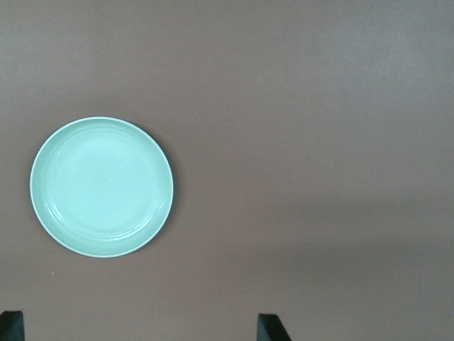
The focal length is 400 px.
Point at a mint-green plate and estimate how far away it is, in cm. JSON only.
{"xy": [100, 182], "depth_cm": 56.9}
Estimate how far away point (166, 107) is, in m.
0.556
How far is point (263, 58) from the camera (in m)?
0.543
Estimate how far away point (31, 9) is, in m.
0.535
